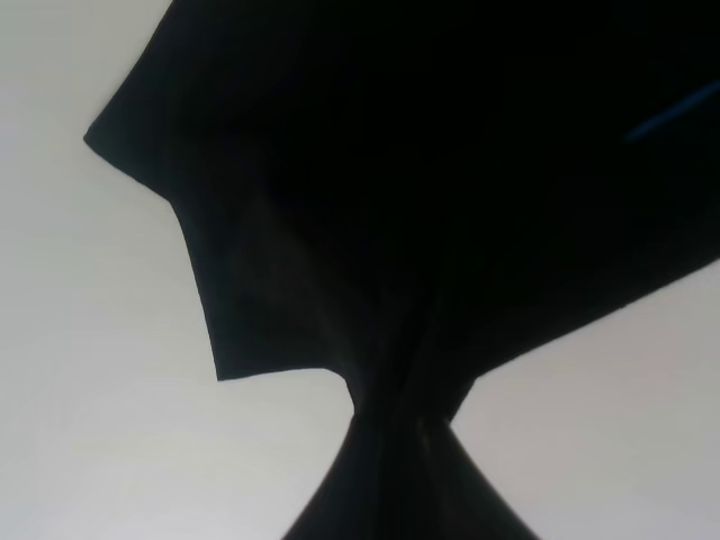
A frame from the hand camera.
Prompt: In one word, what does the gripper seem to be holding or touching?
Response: Cloth

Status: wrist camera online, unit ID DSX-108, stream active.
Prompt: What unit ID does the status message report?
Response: The reported unit ID is DSX-108.

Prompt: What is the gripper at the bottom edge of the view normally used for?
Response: It is normally used for grasping and holding things.

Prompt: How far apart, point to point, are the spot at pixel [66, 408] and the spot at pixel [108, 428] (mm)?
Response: About 21mm.

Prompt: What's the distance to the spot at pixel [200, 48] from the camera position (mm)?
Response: It's 271mm away.

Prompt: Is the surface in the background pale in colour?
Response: Yes, it's pale.

